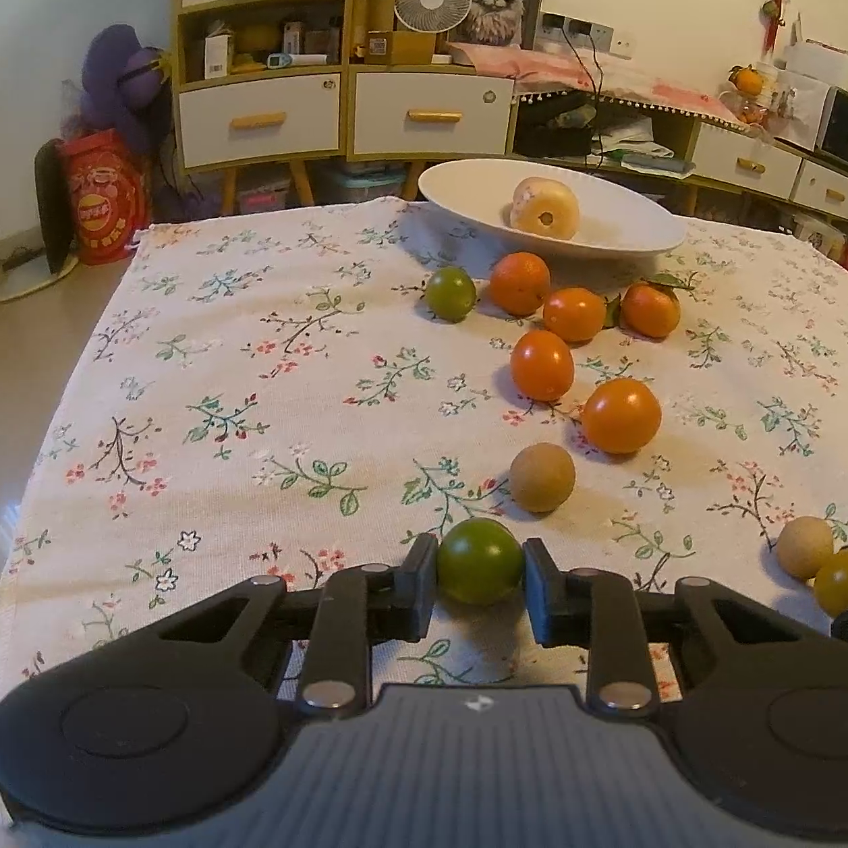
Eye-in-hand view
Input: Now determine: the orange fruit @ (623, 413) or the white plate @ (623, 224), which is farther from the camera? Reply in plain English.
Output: Of the orange fruit @ (623, 413) and the white plate @ (623, 224), the more distant from the viewpoint is the white plate.
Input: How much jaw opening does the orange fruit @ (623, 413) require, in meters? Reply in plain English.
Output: A grasp on the orange fruit @ (623, 413) requires a jaw opening of about 0.034 meters.
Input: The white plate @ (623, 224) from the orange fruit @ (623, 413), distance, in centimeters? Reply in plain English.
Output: The estimated distance from the orange fruit @ (623, 413) to the white plate @ (623, 224) is 25.6 centimeters.
